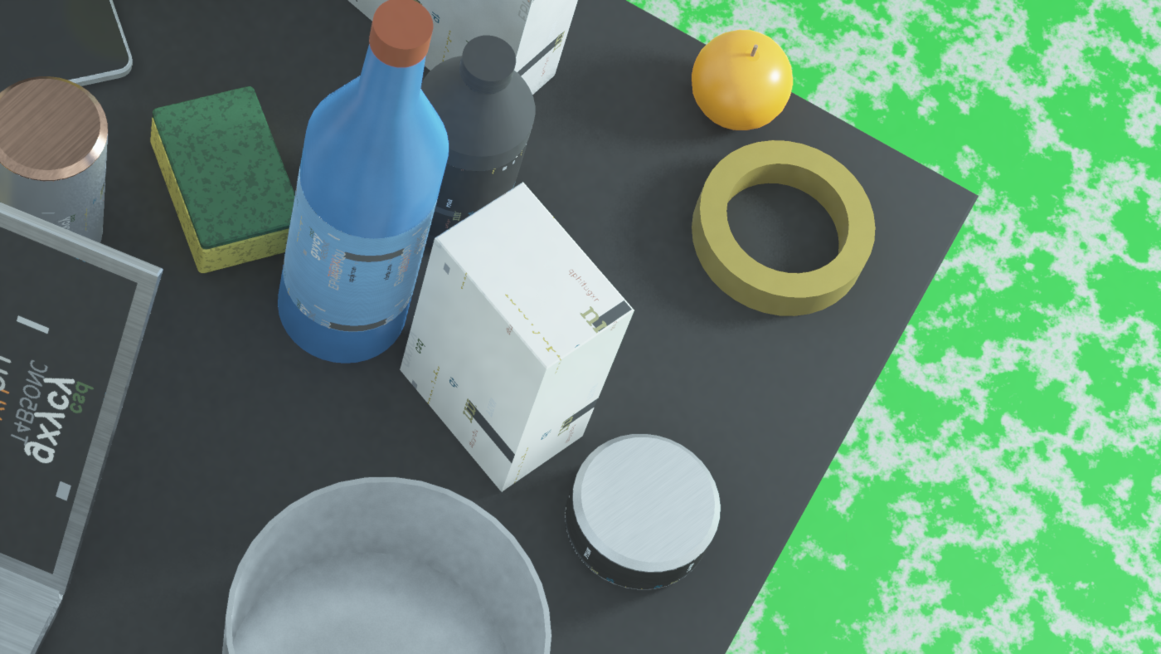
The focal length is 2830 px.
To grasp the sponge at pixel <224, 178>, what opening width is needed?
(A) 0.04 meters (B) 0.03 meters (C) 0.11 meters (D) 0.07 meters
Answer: D
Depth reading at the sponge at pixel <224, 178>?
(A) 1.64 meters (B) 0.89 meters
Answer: A
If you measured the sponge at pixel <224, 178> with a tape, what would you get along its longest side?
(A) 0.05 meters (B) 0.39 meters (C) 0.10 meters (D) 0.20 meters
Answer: C
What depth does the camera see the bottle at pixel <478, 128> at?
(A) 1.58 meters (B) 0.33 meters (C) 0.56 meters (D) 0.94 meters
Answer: A
